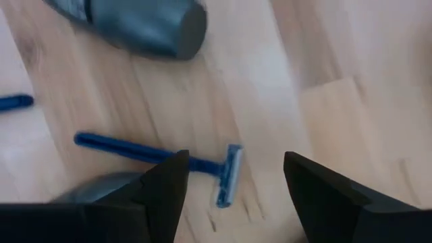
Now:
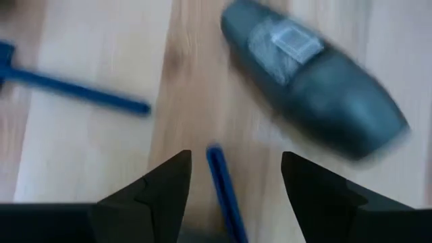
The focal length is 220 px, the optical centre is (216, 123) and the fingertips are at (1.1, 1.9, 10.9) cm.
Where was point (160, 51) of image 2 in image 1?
[12, 44]
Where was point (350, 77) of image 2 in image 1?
out of view
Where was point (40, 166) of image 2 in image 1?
out of view
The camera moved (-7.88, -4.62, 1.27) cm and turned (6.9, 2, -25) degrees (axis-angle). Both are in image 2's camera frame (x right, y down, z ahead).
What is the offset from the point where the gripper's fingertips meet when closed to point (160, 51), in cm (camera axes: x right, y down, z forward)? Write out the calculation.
Match in image 1: (12, 44)
Lens distortion: small
With the camera's turn undone = (12, 44) rotated by (-6.9, -2, 25) degrees = (56, -7)
Disparity in x = 56 - 160 = -104 px
Pixels from centre = 56 - 216 = -160 px
Depth = (focal length * move right - pixels from centre * move ahead) / disparity = (220 * (-7.88) - (-160) * 1.27) / (-104) = (-1733.6 - (-203.2)) / (-104) = -1530.4 / (-104) = 14.7 cm
Right of the camera = (x - centre x) * depth / focal length = (160 - 216) * 14.7 / 220 = -3.7 cm
Down from the camera = (y - centre y) * depth / focal length = (51 - 123) * 14.7 / 220 = -4.8 cm
Offset = (right, down, depth) - fingertips = (-3.7, -4.8, 14.7) - (1.1, 1.9, 10.9) = (-4.8, -6.7, 3.8) cm
Between the fingers? no
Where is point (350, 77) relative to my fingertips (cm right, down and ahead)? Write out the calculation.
Match in image 1: out of view, so can't triangulate
Depth by eye ≈ 10.1 cm
Right of the camera = (x - centre x) * depth / focal length = (350 - 216) * 10.1 / 220 = 6.2 cm
Down from the camera = (y - centre y) * depth / focal length = (77 - 123) * 10.1 / 220 = -2.1 cm
Offset = (right, down, depth) - fingertips = (6.2, -2.1, 10.1) - (1.1, 1.9, 10.9) = (5.1, -4.0, -0.8) cm
Between the fingers? no
